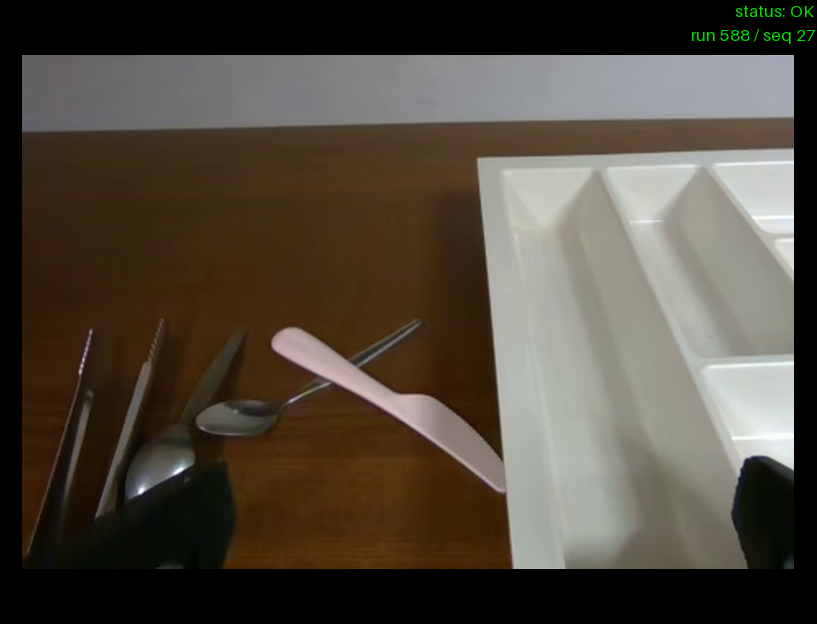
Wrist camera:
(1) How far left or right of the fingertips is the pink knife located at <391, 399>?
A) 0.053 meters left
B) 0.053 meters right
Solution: A) 0.053 meters left
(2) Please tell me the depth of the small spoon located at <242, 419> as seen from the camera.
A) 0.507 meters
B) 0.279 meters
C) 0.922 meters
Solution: B) 0.279 meters
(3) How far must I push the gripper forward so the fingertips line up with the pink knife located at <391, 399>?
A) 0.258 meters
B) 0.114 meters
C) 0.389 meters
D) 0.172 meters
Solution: D) 0.172 meters
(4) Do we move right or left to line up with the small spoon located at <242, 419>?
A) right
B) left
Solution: B) left
